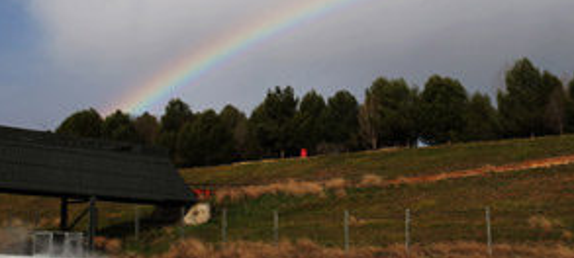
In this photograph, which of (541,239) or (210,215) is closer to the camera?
(541,239)

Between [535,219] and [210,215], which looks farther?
[210,215]

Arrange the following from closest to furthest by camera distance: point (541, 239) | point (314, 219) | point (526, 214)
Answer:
point (541, 239) < point (526, 214) < point (314, 219)

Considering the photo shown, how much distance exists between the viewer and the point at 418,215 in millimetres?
34536

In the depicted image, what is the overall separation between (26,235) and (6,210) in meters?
24.5

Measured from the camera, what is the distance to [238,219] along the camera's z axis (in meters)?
42.2

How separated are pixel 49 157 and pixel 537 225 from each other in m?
26.0

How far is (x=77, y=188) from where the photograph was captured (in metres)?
38.1

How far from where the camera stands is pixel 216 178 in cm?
7013

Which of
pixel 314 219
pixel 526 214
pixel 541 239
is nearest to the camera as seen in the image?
pixel 541 239

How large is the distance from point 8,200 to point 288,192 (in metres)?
34.5

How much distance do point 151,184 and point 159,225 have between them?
10.9 feet

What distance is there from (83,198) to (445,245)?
22.3m

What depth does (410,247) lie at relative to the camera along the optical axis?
2708 centimetres

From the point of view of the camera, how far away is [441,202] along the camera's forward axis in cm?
3751

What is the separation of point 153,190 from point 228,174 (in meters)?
29.4

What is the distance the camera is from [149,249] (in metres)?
37.8

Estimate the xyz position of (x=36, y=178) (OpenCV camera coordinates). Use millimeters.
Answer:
(-13267, 2715, 36462)

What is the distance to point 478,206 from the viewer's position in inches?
1376

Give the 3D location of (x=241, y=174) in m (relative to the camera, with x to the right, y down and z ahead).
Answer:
(-4.54, 4.89, 69.36)

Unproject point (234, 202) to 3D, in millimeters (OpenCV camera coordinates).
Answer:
(-3573, 5173, 46183)

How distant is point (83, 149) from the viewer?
3945cm

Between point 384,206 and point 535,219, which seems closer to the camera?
point 535,219
